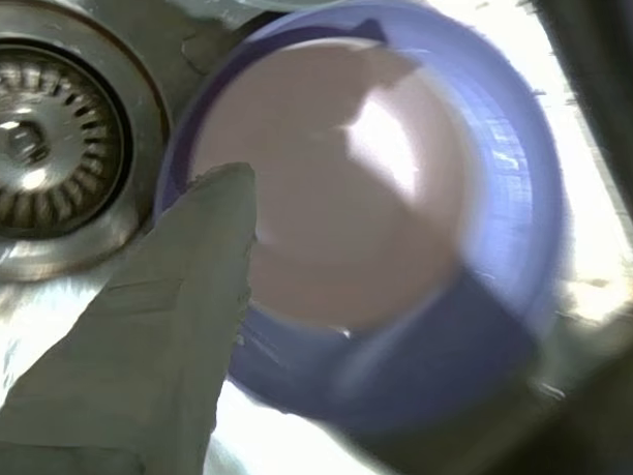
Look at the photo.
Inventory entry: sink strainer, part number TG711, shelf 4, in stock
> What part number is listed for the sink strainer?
The part number listed is TG711.
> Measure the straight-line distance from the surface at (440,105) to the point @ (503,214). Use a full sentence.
A string stretched from the surface at (440,105) to the point @ (503,214) would measure 0.067 meters.
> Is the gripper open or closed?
I can't tell for sure, because only one grey finger is clearly visible.
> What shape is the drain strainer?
It is round.
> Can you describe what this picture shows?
A blue-purple round container with a pale pinkish inside sits in a metal sink next to a drain strainer, with a grey gripper finger reaching in from the lower left.
